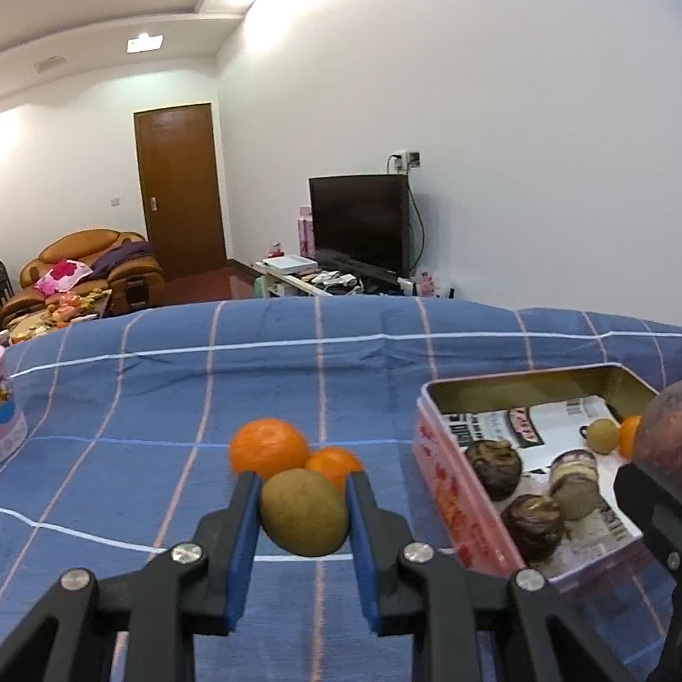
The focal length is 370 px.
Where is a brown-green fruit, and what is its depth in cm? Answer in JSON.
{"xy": [304, 512], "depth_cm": 10.0}
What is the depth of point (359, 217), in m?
1.607
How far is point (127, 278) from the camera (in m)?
2.832
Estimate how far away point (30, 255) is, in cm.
306.7
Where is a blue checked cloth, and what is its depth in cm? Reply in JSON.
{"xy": [111, 468], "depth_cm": 24.0}
